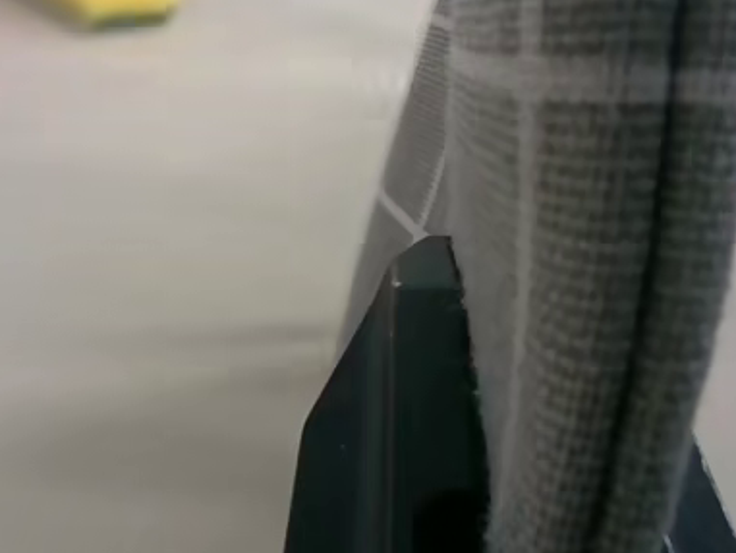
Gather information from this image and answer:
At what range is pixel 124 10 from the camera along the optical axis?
0.467m

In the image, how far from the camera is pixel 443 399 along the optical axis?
0.062 meters

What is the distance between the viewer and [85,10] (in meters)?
0.447

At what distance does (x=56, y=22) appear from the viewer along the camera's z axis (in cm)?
45.2
